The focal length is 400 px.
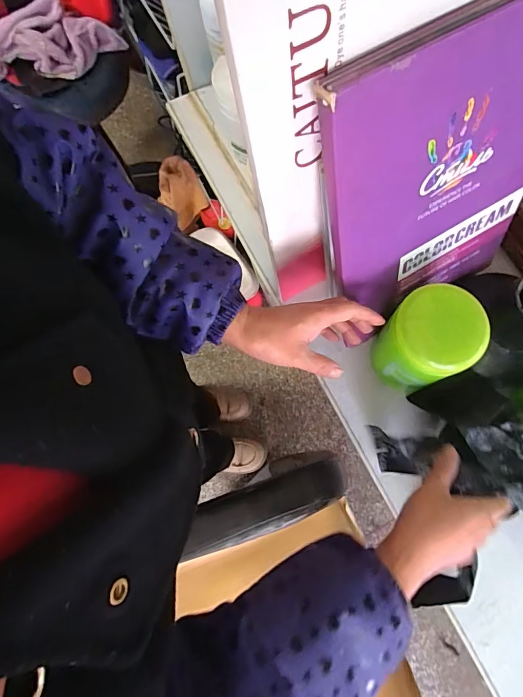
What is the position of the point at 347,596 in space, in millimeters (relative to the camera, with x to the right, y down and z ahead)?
(64, 177, 301)

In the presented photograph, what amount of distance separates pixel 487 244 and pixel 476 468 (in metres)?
0.278

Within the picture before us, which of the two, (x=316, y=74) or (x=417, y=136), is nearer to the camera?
(x=316, y=74)

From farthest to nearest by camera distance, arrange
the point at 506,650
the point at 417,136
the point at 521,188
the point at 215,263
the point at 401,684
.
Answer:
the point at 401,684, the point at 506,650, the point at 521,188, the point at 215,263, the point at 417,136

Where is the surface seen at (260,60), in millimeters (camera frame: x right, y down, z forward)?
(0, -157, 207)

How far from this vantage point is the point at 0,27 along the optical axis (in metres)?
0.801

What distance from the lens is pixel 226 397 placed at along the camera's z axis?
1.254 meters

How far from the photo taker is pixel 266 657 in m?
0.291

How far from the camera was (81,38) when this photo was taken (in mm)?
824

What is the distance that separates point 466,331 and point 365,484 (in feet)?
3.062

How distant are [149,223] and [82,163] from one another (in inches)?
2.53

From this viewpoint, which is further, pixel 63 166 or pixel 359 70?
pixel 63 166

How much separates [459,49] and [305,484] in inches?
20.81

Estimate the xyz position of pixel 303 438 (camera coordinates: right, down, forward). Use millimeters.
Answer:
(136, 267, 1253)

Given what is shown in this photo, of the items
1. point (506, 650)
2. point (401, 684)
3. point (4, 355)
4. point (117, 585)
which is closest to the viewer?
point (4, 355)

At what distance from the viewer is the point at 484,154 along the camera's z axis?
332 mm

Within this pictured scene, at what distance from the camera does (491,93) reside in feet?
0.903

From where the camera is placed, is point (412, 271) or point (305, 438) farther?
point (305, 438)

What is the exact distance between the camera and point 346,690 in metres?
0.290

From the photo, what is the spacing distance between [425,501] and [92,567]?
10.58 inches

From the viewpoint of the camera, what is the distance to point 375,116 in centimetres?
24.7

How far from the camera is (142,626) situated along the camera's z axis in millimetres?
229

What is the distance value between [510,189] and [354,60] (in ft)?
0.914
